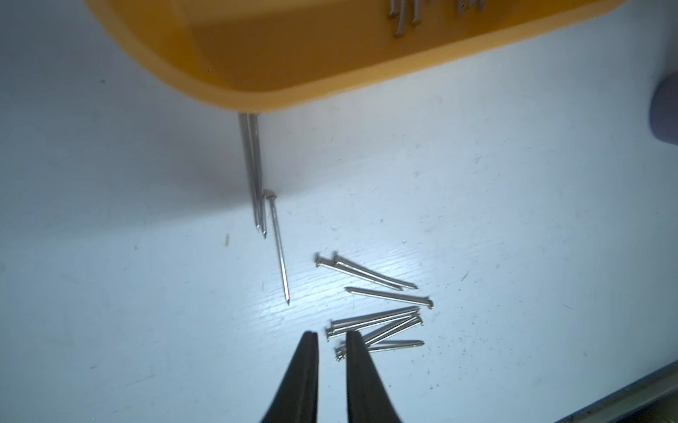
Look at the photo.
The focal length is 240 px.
### Quick one: depth of the point at 617,327?
257 millimeters

### Could you estimate how far the point at 379,272 is from the camera?
182 millimeters

### In three-dimensional space, how far apart are the point at 521,174 and the point at 245,163?
213 millimeters

### Check if the point at 245,163 is closer to camera than the point at 562,215.
Yes

### Let me check the distance from the point at 379,272 to the point at 614,18.
261 millimeters

### From this vantage point, how far off is the point at 375,290?
184 millimeters

### Any idea how far the point at 375,290 is from the point at 617,327?
292 millimeters

